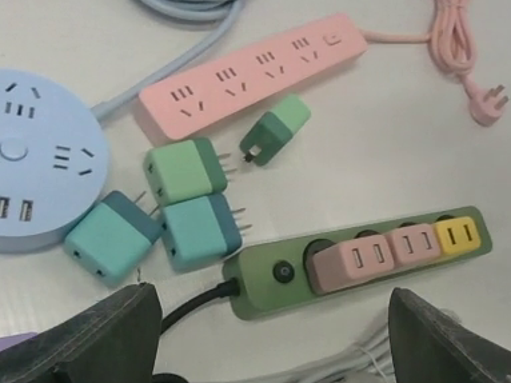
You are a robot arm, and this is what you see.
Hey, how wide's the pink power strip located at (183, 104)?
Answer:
4.3 cm.
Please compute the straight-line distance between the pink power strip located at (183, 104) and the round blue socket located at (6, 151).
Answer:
12.0 cm.
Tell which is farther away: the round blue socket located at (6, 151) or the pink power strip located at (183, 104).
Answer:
The pink power strip.
